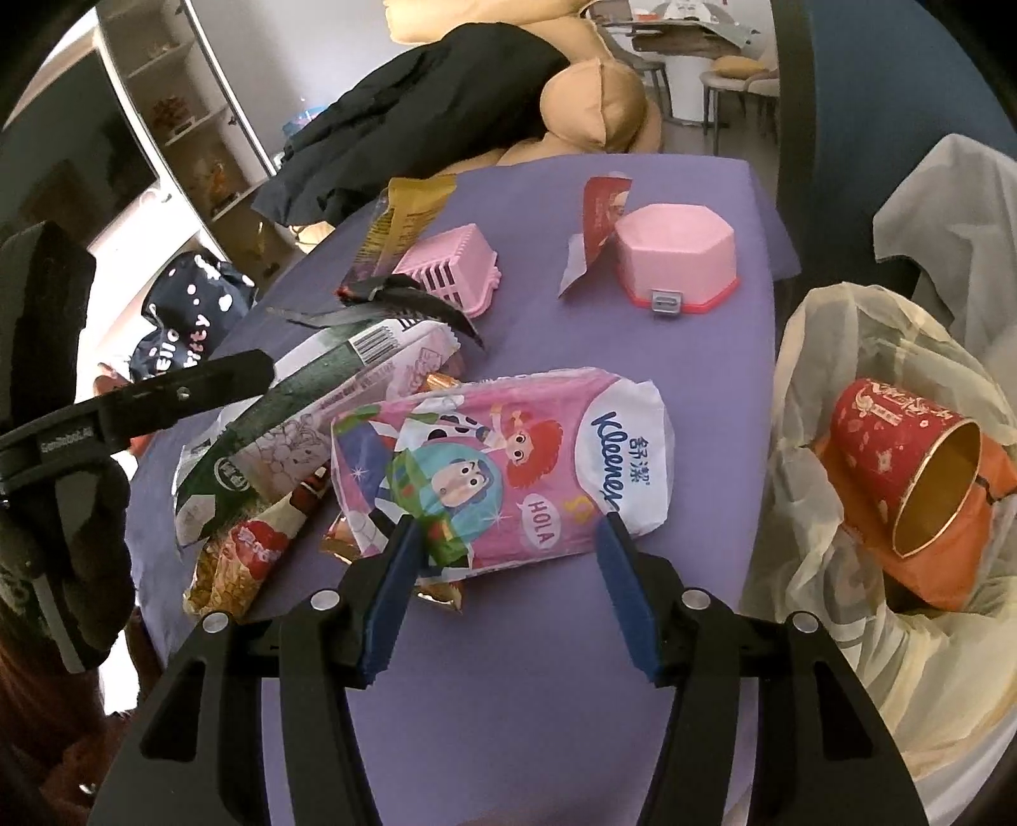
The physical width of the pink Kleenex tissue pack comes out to six centimetres.
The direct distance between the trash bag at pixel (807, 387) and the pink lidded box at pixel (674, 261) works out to ten centimetres.
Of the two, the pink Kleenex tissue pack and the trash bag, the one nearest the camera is the pink Kleenex tissue pack.
